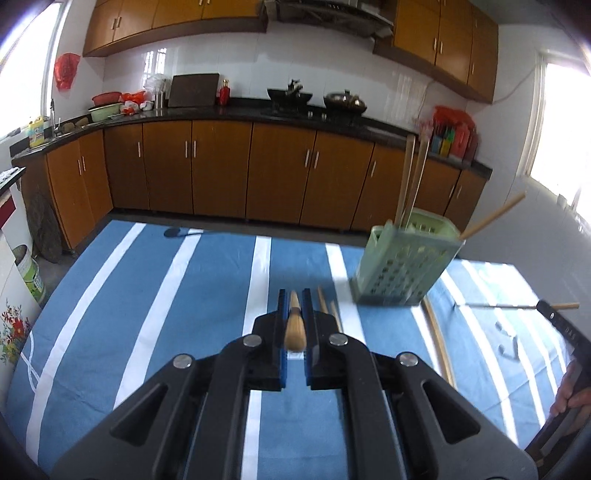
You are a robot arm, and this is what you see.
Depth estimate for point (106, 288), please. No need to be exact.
10 inches from the camera.

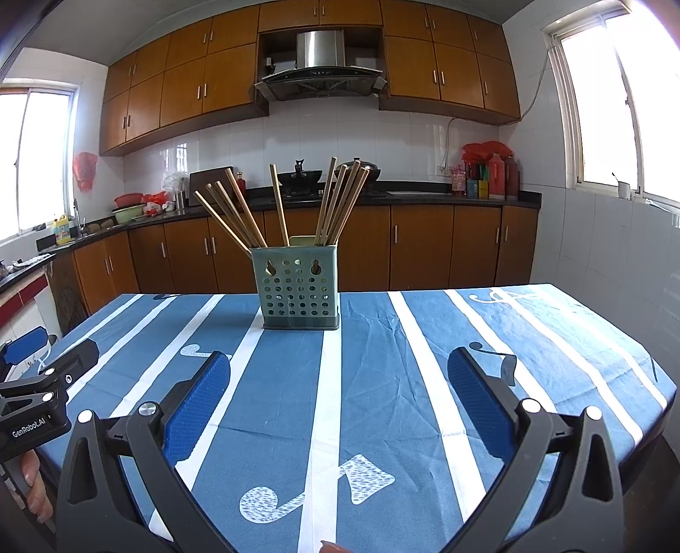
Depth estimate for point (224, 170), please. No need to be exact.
74 inches from the camera.

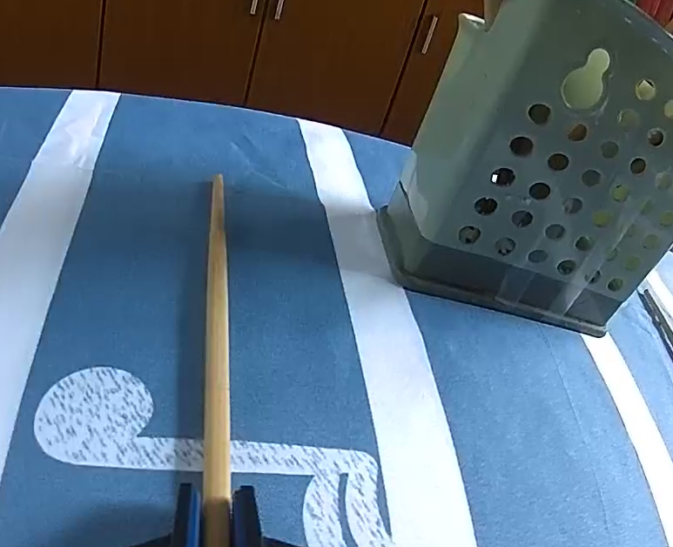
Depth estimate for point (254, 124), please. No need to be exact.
12 inches from the camera.

